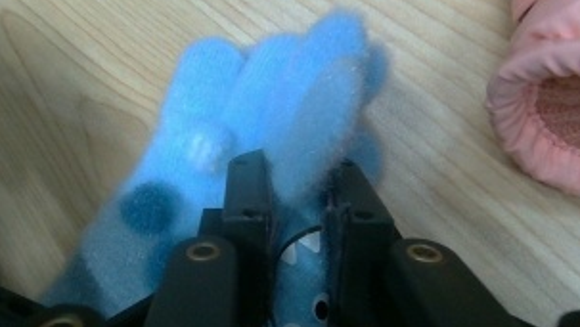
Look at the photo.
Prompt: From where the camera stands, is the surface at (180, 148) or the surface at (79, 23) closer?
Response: surface at (180, 148)

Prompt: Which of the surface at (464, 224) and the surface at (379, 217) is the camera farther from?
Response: surface at (464, 224)

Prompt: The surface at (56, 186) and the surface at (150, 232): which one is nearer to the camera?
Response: surface at (150, 232)

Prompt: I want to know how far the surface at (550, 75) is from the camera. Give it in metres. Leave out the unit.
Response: 0.079

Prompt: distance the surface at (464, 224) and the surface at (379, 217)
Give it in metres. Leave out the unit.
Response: 0.046

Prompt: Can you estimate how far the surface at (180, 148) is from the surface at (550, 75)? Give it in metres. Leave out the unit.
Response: 0.078

